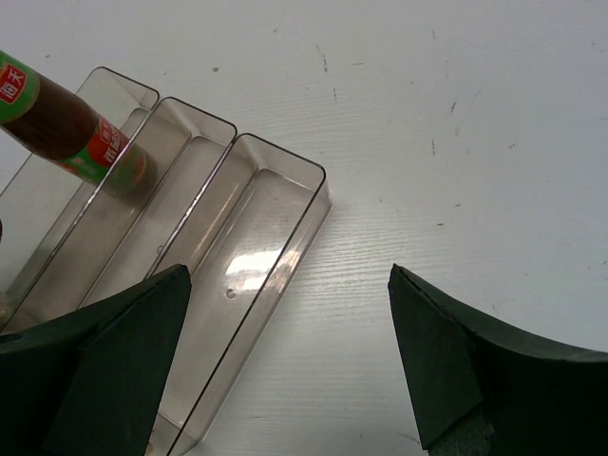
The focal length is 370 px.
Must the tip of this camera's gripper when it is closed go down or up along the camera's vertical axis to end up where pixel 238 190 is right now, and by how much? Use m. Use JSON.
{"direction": "up", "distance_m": 0.056}

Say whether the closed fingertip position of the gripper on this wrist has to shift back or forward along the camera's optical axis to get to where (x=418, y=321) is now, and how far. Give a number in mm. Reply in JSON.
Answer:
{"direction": "back", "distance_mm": 34}

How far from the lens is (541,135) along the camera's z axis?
30.8 cm

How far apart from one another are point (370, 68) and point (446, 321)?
314 millimetres

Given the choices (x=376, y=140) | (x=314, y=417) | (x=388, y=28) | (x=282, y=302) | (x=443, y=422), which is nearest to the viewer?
(x=443, y=422)

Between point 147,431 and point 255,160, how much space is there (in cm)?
24.9

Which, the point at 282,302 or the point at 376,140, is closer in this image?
the point at 282,302

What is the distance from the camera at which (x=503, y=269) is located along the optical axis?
0.285m

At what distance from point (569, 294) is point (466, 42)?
23.8cm

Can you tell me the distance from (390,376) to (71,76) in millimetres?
444

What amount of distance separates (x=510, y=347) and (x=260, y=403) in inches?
9.90

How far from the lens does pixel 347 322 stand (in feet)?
0.960

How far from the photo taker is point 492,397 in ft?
0.235

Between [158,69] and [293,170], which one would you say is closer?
[293,170]

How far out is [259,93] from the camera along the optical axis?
1.187ft

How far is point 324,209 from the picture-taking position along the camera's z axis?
31.4 cm

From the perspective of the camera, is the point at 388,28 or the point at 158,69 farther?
the point at 158,69

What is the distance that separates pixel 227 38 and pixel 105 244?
241mm

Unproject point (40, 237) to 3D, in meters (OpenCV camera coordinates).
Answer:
(-0.256, 0.003, 0.356)

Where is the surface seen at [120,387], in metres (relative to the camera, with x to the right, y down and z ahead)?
(-0.047, 0.039, 0.094)

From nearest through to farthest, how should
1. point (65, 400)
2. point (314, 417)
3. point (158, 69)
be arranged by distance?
point (65, 400)
point (314, 417)
point (158, 69)

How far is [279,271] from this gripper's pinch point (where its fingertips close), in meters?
0.132

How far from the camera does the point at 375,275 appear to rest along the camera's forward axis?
29.9cm

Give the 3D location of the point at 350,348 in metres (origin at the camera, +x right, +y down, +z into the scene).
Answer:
(0.035, 0.088, 0.287)

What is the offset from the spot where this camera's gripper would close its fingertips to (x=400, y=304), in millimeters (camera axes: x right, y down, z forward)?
(41, 9, -13)

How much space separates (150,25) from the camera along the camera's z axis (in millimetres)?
407

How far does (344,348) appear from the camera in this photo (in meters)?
0.288
